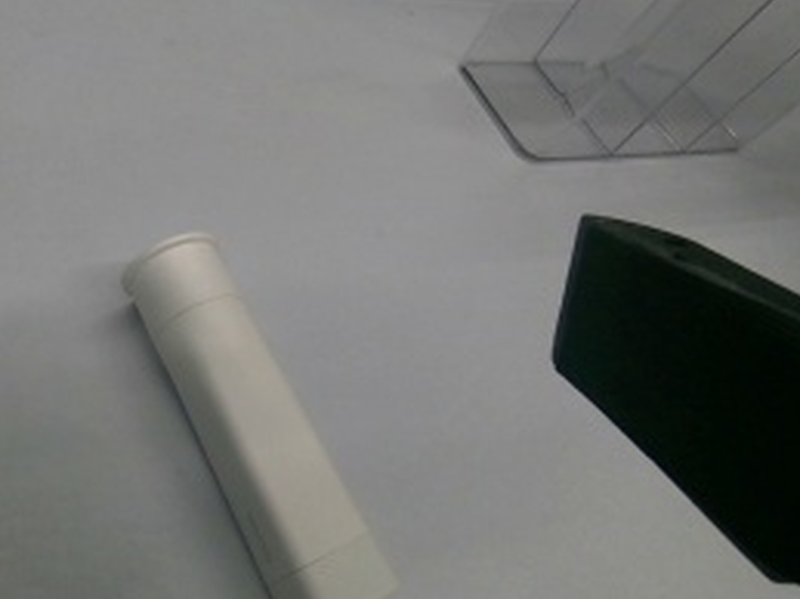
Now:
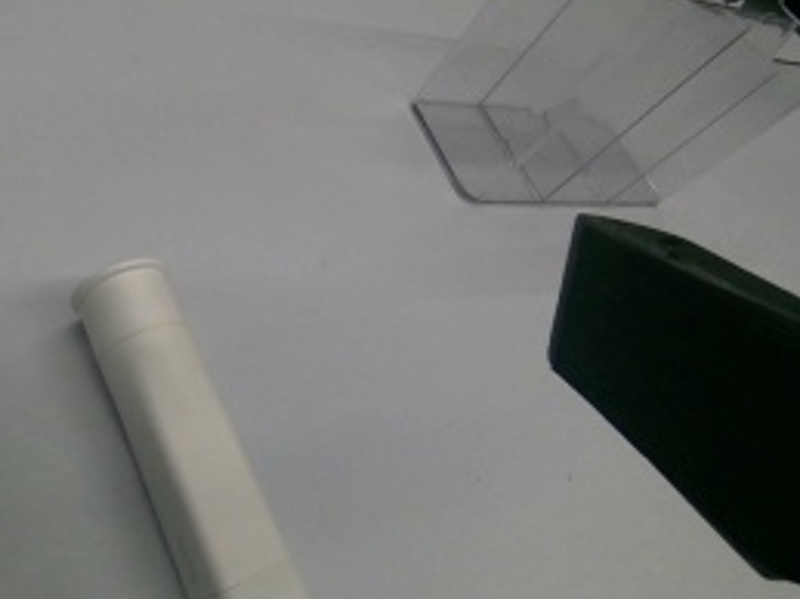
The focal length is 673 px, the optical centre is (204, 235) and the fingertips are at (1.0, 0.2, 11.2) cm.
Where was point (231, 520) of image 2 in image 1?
[304, 495]
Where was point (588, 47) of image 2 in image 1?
out of view
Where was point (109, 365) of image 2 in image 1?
[164, 345]
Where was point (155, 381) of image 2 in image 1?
[213, 355]
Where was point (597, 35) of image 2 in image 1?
out of view
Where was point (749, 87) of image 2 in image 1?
out of view
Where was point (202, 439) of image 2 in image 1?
[266, 413]
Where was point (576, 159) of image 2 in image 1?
[642, 108]
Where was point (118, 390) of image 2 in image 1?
[176, 370]
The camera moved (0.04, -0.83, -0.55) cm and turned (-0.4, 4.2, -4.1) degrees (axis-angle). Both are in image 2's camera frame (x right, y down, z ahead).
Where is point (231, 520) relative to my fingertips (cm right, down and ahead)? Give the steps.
In image 1: (304, 495)
Lens distortion: small
Without the rotation = (304, 495) rotated by (0.4, -4.2, 4.1) degrees = (235, 492)
Shift in y = 492 - 520 = -28 px
Pixels from centre = 492 - 235 = 257 px
Depth = (focal length · move down - pixels from centre · move ahead) / shift = (673 · (-0.83) - 257 · (-0.55)) / (-28) = (-558.59 - (-141.35)) / (-28) = -417.24 / (-28) = 14.9 cm
Right of the camera = (x - centre x) · depth / focal length = (231 - 204) · 14.9 / 673 = 0.6 cm
Down from the camera = (y - centre y) · depth / focal length = (520 - 235) · 14.9 / 673 = 6.3 cm
Offset = (right, down, depth) - fingertips = (0.6, 6.3, 14.9) - (1.0, 0.2, 11.2) = (-0.4, 6.1, 3.7) cm
Between the fingers? no
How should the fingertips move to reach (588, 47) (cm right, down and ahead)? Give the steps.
In image 1: out of view, so can't triangulate
Estimated depth ≈ 22.7 cm
Right of the camera ≈ 13.1 cm
Down from the camera ≈ -6.4 cm
Offset = (right, down, depth) - fingertips = (13.1, -6.4, 22.7) - (1.0, 0.2, 11.2) = (12.1, -6.6, 11.5) cm
Between the fingers? no
